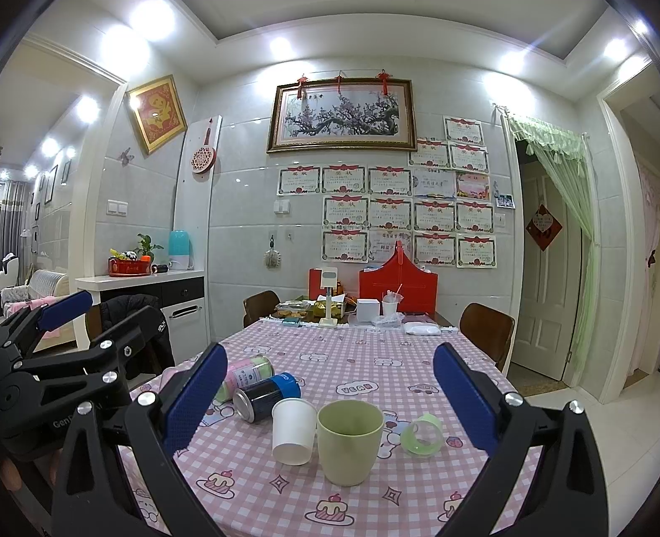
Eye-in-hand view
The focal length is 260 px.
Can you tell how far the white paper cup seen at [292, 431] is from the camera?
About 30cm.
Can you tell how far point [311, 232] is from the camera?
About 159cm.
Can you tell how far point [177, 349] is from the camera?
About 139cm.
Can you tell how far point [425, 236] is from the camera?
About 148cm.
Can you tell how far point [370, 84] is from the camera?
About 147cm.
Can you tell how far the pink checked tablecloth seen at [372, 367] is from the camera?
About 65cm.
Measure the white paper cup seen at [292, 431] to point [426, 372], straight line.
About 43cm.
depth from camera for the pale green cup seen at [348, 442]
About 23cm.
